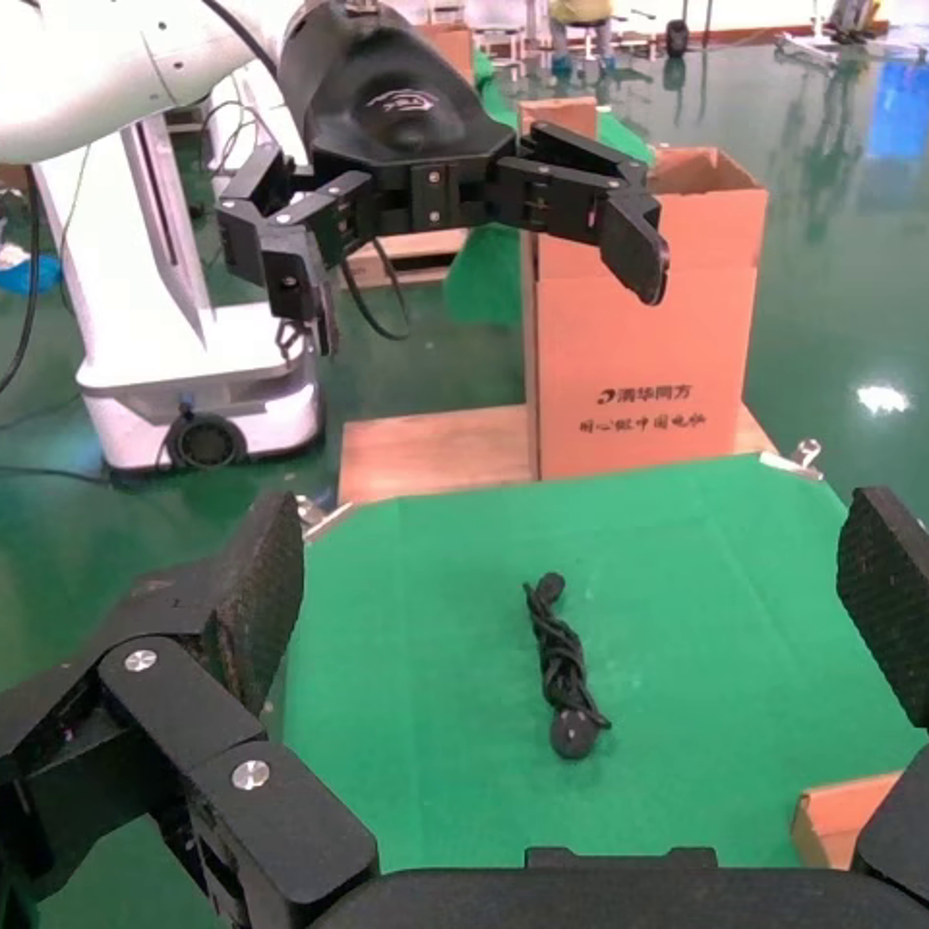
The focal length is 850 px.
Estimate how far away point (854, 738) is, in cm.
67.3
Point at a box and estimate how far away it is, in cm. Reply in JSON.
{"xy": [633, 366], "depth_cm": 161.3}
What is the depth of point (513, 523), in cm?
92.7
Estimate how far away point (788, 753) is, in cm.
66.4
